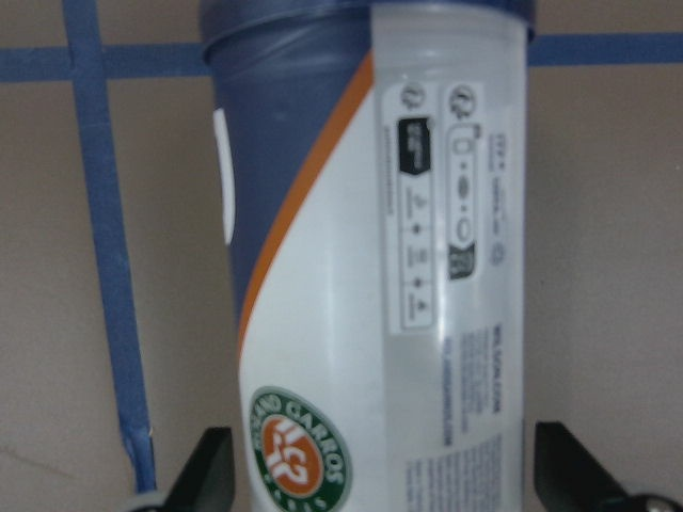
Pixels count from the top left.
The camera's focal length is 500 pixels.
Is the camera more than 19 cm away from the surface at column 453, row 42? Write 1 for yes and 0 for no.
0
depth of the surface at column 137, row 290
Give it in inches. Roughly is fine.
Looks like 6 in.
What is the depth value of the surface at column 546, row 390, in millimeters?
182 mm, roughly.
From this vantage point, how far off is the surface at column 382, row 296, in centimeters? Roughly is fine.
9 cm from the camera.
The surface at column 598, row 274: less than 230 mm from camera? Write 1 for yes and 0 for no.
1
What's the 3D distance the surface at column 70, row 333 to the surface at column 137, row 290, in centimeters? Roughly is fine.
Looks like 3 cm.
